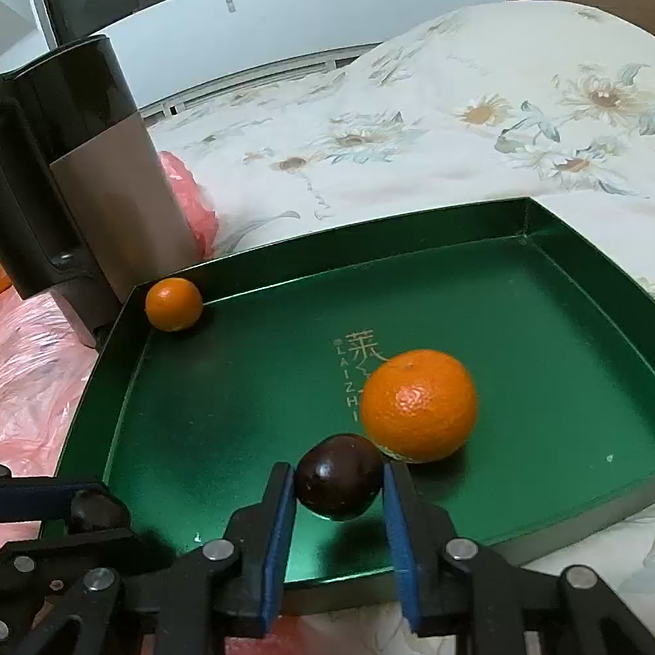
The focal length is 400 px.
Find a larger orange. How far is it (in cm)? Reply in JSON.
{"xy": [420, 400], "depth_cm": 13.6}
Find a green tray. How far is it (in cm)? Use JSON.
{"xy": [605, 410], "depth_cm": 15.5}
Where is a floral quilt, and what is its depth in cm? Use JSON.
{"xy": [536, 124], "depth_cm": 39.7}
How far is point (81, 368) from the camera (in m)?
0.26
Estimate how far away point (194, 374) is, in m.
0.22
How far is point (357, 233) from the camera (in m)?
0.26
